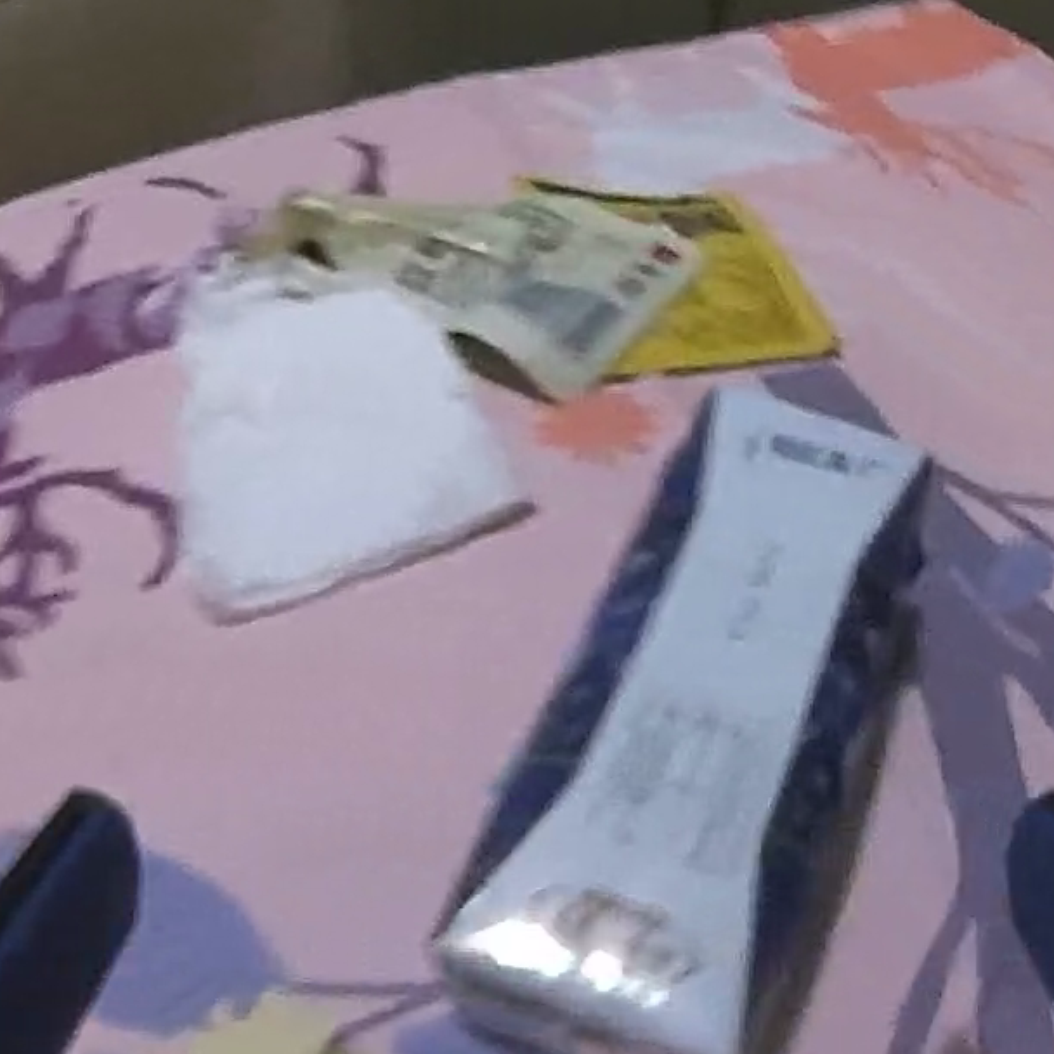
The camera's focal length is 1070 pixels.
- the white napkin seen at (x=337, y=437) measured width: 0.07 m
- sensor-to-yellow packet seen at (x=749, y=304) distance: 0.30 m
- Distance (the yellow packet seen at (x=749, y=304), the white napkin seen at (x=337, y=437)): 0.13 m
